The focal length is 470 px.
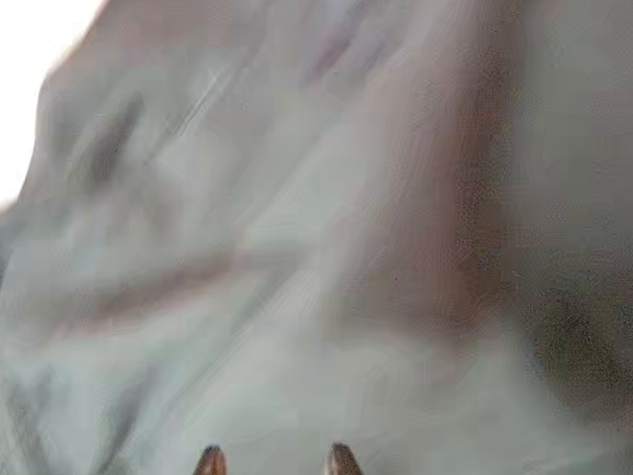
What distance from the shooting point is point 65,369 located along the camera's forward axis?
243 millimetres

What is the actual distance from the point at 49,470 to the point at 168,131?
7.04 inches

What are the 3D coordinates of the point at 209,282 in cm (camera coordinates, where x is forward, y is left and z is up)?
(21.3, 5.0, -1.9)

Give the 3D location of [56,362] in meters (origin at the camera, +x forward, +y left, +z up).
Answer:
(0.245, 0.141, -0.063)

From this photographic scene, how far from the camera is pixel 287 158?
0.205m

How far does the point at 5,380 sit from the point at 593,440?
28.4 cm

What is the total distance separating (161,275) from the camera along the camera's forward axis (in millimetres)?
222

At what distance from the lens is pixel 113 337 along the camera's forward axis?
231 millimetres

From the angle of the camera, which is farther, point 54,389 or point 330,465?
point 54,389

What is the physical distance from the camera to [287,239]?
203 mm

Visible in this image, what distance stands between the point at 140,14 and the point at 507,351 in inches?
9.06

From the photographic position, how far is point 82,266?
0.797 ft

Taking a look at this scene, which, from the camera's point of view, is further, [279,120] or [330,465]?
[279,120]

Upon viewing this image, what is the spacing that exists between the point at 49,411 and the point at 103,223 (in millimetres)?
99

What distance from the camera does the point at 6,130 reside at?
0.902 ft

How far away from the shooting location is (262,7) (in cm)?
21.4
